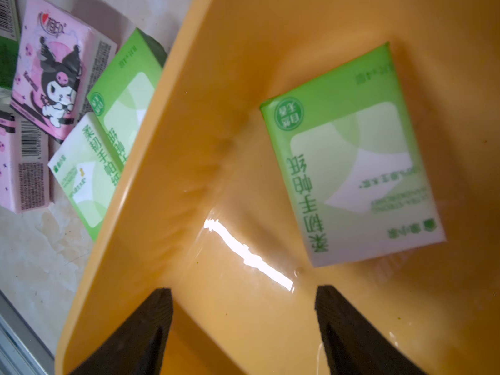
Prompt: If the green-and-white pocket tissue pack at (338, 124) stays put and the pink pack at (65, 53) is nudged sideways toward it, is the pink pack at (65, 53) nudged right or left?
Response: right

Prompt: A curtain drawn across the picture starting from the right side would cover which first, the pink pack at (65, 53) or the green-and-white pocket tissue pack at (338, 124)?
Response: the green-and-white pocket tissue pack

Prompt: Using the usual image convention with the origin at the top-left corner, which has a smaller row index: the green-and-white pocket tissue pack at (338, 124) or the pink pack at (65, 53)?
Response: the pink pack

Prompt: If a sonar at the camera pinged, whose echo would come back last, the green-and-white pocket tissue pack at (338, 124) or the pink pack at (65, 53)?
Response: the pink pack

